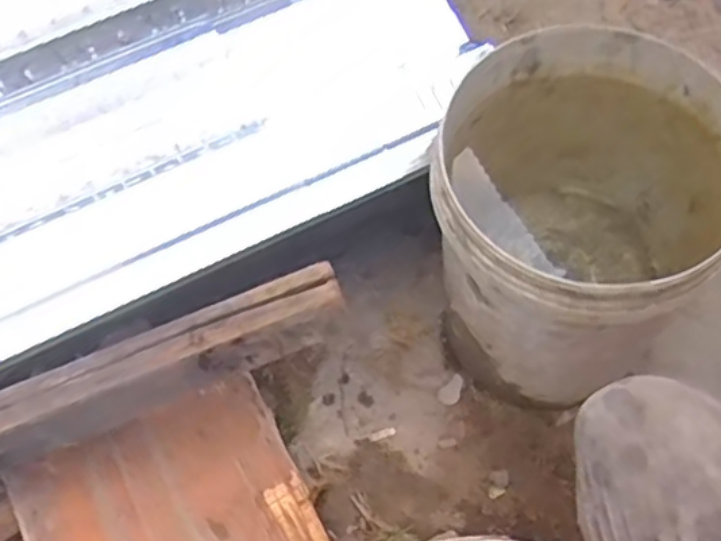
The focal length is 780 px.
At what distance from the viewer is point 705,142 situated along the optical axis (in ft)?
2.649

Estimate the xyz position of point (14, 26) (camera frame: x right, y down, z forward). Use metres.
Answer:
(-0.349, -0.244, 0.884)

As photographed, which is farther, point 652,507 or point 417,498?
point 417,498

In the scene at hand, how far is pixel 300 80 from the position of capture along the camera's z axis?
973 millimetres

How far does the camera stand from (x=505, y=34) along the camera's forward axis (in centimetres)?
133.6

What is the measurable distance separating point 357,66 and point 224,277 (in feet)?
1.065

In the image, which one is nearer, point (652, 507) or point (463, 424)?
point (652, 507)

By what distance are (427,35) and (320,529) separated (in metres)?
0.614

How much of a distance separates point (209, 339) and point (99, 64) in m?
0.334

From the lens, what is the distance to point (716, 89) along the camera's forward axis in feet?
2.541

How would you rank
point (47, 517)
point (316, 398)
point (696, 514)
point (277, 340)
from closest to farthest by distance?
1. point (696, 514)
2. point (277, 340)
3. point (47, 517)
4. point (316, 398)

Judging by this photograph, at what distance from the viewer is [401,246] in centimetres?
102.0

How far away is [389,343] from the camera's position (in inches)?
40.87

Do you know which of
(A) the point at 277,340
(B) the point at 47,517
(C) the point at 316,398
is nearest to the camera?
(A) the point at 277,340

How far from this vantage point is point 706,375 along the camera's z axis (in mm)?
987

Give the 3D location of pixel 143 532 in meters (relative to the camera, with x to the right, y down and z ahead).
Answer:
(-0.244, 0.297, 0.890)

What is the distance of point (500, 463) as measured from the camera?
941 mm

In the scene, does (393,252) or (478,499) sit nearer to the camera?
(478,499)

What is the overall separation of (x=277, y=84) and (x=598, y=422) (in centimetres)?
56.7

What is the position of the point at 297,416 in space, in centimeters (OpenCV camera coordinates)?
(-7.9, 18.7, 99.6)

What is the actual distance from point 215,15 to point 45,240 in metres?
0.315

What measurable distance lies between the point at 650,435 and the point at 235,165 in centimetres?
53.3

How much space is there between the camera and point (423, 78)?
0.942 m
